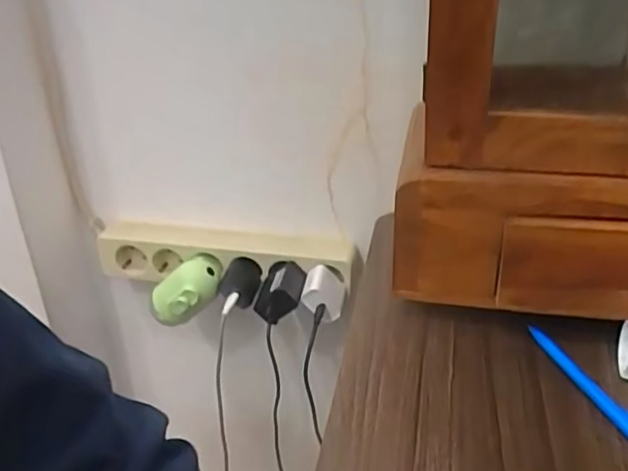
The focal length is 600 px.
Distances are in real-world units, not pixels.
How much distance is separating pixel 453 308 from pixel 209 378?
0.44 m

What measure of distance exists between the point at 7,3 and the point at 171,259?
31.9 cm

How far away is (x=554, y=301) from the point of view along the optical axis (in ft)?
1.35

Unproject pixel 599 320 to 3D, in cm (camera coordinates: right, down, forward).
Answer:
(19.8, 5.9, 41.9)

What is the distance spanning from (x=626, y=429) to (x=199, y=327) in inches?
20.74

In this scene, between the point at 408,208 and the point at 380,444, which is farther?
the point at 408,208

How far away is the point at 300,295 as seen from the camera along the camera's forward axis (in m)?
0.61

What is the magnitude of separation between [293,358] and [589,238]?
463 mm

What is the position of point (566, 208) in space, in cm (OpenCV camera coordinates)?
(16.3, -1.7, 39.0)

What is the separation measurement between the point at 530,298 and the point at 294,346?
0.41 m

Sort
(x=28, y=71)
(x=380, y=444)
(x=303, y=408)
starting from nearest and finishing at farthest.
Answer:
1. (x=380, y=444)
2. (x=28, y=71)
3. (x=303, y=408)

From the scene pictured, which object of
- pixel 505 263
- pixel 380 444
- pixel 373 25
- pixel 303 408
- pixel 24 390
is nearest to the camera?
pixel 24 390

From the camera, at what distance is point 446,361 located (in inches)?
16.45

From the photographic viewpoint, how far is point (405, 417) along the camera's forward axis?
0.38m

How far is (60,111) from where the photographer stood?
26.49 inches

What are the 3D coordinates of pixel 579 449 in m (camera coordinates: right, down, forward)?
(0.153, 0.123, 0.348)

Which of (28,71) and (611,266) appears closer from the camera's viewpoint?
(611,266)

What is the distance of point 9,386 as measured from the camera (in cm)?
21.8

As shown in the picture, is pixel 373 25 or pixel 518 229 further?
pixel 373 25

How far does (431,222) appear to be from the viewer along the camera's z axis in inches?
16.44

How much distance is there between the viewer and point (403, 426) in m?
0.37

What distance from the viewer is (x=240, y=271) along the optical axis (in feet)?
2.21

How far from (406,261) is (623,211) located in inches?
5.67
